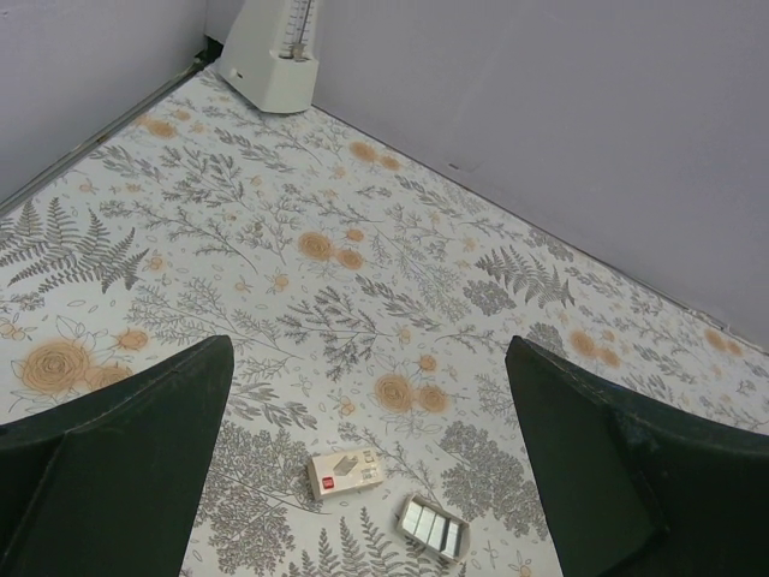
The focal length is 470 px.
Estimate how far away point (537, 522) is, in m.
0.429
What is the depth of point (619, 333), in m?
0.639
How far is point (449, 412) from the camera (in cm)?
46.1
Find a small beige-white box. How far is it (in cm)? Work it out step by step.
Position in the image: (338, 474)
Endpoints: (311, 479), (380, 463)
Size in pixels = √((380 − 311)² + (479 − 463)²) = 71 px
Actual size ≈ 5.8 cm
Distance from the camera = focal length × actual size / size in pixels = 470 × 5.8 / 71 = 38.4 cm
